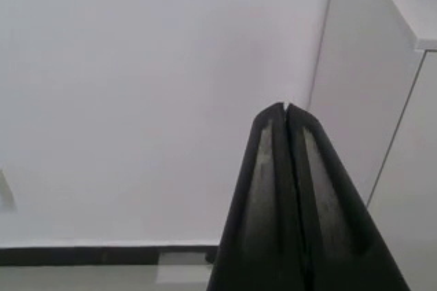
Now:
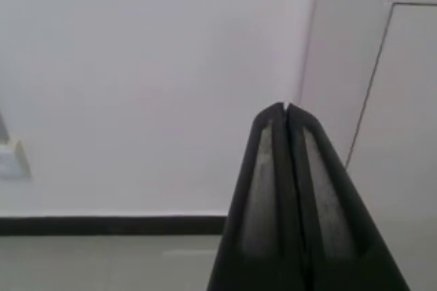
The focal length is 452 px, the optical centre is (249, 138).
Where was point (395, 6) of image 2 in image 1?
[427, 53]
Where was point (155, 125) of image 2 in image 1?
[148, 155]
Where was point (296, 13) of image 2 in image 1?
[302, 38]
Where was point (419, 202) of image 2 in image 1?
out of view
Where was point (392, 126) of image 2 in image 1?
[415, 181]
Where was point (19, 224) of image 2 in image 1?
[3, 255]
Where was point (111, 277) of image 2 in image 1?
out of view
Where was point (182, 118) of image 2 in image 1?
[176, 148]
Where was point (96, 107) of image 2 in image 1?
[83, 137]
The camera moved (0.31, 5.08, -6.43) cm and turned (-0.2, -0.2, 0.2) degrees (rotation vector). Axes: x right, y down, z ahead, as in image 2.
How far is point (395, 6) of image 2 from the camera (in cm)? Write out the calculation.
Same point in image 1: (427, 53)
Lens distortion: small
Without the rotation = (427, 53) rotated by (0.2, 0.2, -0.2) degrees = (429, 51)
Disparity in y = 51 − 6 = 45 px
Pixels from centre = 51 − 138 = -87 px
Depth = (focal length × move down − pixels from centre × move ahead) / disparity = (452 × 5.08 − (-87) × (-6.43)) / 45 = (2296.16 − 559.41) / 45 = 1736.75 / 45 = 38.6 cm
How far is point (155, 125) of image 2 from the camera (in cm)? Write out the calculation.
Same point in image 1: (148, 155)
Lens distortion: small
Without the rotation = (148, 155) rotated by (0.2, 0.2, -0.2) degrees = (150, 154)
Disparity in y = 154 − 125 = 29 px
Pixels from centre = 154 − 138 = 16 px
Depth = (focal length × move down − pixels from centre × move ahead) / disparity = (452 × 5.08 − 16 × (-6.43)) / 29 = (2296.16 − (-102.88)) / 29 = 2399.04 / 29 = 82.7 cm
